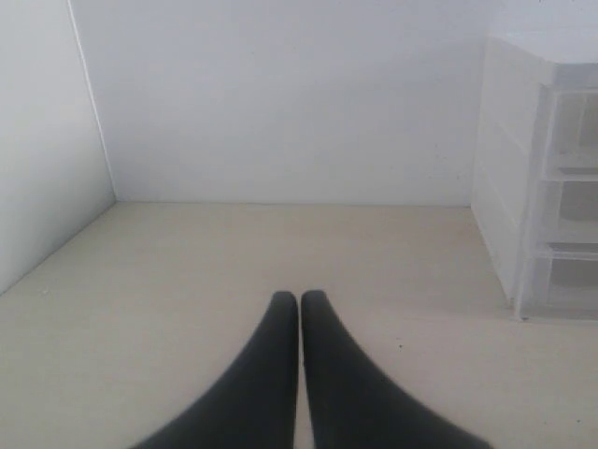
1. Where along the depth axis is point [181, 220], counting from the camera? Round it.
About 66 cm.
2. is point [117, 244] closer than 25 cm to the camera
No.
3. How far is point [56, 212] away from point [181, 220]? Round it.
About 16 cm.
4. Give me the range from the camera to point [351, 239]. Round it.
About 57 cm.
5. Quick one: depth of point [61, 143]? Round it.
About 61 cm.
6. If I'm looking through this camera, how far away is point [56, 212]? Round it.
About 61 cm.
